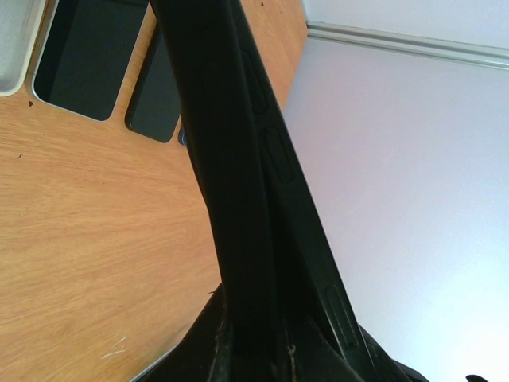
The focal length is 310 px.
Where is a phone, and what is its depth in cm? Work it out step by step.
Pixel: (89, 43)
Opposite edges: (46, 34), (128, 62)
Size in the image = √((128 − 46)² + (62 − 34)²) = 87 px
Physical size ≈ 6.6 cm
Distance from the camera = focal length × physical size / size in the image = 310 × 6.6 / 87 = 23.5 cm
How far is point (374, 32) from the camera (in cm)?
68.6
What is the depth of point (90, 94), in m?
0.242
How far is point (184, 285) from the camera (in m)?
0.530
